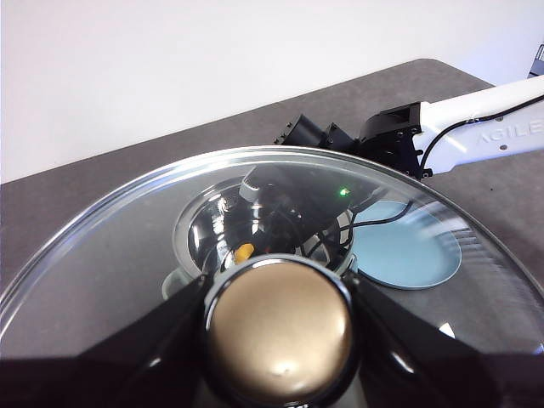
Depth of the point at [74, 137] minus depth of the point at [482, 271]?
62.8 centimetres

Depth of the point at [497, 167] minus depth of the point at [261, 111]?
-20.0 centimetres

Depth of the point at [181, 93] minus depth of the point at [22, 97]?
16.5 centimetres

